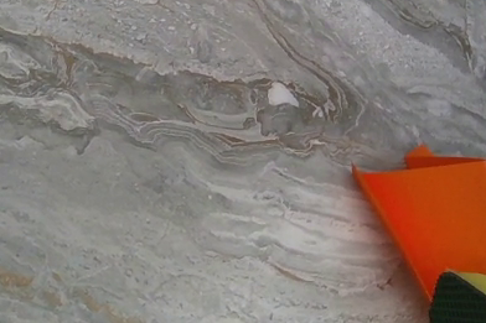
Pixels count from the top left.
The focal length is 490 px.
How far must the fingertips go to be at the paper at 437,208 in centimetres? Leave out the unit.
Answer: 22.8
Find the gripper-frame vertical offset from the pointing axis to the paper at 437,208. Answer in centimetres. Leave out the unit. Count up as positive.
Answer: -9.3
